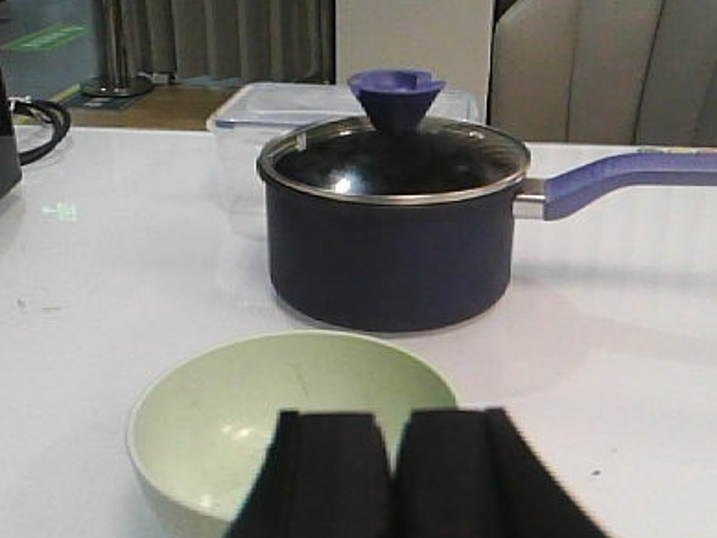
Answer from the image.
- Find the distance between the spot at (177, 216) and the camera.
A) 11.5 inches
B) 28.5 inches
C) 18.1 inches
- B) 28.5 inches
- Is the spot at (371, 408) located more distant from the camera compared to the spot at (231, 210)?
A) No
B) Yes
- A) No
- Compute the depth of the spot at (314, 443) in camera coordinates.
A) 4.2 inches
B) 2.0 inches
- A) 4.2 inches
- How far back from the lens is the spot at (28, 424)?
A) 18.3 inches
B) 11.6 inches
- A) 18.3 inches
